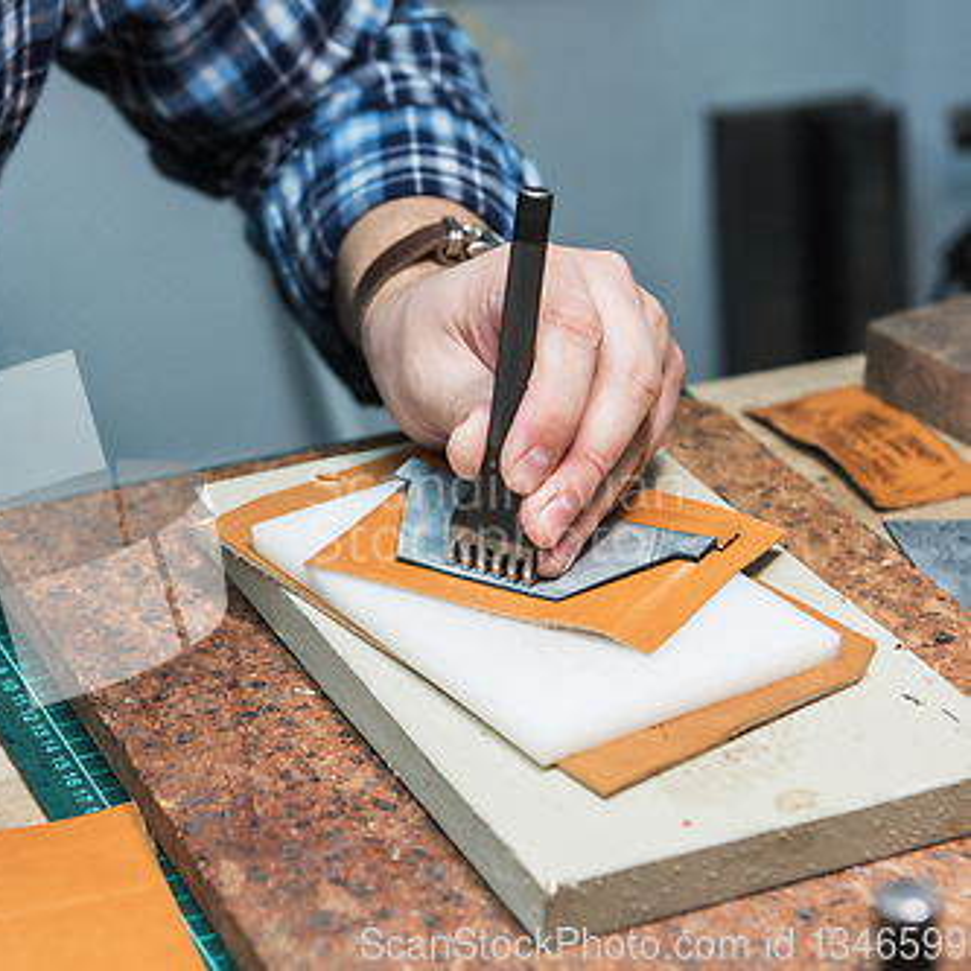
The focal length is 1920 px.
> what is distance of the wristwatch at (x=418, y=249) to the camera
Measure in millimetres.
729 mm
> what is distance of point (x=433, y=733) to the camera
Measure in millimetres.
557 mm
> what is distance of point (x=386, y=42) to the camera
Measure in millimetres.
821 mm
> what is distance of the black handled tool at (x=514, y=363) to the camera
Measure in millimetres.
604 mm
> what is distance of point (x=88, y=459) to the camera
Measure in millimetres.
725 mm
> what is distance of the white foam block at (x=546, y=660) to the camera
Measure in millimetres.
564 mm
